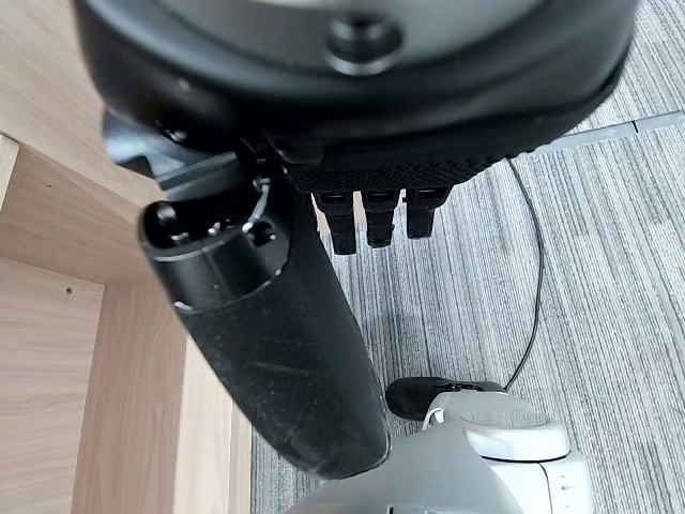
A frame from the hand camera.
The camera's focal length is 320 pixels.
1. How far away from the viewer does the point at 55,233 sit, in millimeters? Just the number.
414
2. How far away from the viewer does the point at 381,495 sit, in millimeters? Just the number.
153
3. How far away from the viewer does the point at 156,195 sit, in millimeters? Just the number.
381
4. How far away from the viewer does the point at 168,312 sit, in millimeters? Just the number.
594
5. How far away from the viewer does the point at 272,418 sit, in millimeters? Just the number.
80
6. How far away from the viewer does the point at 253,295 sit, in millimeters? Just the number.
62
